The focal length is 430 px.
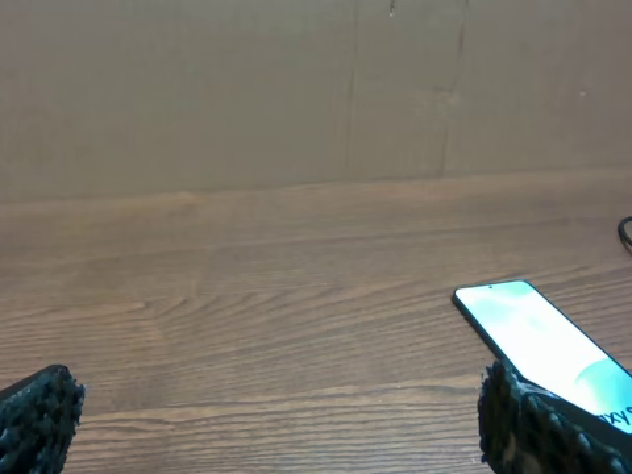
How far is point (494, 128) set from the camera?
0.642m

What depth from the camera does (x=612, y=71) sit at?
24.97 inches

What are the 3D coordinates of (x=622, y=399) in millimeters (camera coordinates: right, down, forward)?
(201, 107, 294)

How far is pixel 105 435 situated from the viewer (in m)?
0.265

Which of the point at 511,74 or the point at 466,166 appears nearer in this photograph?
the point at 511,74

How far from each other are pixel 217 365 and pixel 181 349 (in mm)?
36

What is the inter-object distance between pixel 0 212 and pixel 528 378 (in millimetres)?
626

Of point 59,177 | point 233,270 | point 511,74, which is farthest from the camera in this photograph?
point 511,74

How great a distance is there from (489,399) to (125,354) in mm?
301

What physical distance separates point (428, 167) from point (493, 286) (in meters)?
0.292

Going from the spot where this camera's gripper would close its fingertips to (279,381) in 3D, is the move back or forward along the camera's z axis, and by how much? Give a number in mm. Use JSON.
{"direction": "forward", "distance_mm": 215}

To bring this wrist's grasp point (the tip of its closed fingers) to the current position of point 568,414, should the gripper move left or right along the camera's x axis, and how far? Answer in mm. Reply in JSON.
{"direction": "right", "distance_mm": 50}

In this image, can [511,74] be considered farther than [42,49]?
Yes

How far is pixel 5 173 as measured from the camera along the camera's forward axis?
54.6 centimetres

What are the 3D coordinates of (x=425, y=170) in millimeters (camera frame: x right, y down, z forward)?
(163, -100, 655)

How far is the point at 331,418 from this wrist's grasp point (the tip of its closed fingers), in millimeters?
208

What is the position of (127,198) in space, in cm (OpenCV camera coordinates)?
(-26.3, -5.4, 57.7)

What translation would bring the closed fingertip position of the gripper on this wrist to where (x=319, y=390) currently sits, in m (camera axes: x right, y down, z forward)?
(0.010, 0.075, 0.208)

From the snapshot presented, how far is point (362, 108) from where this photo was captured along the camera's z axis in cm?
59.4

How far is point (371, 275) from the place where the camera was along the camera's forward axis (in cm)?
42.9

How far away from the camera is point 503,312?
0.370 metres

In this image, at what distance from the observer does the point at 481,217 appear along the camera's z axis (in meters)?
0.542

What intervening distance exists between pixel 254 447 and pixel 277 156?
1.376 ft

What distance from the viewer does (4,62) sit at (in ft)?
1.599

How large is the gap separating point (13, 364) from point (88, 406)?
0.085 m

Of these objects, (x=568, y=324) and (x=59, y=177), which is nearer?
(x=568, y=324)

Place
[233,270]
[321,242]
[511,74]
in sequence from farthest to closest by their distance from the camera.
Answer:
[511,74]
[321,242]
[233,270]
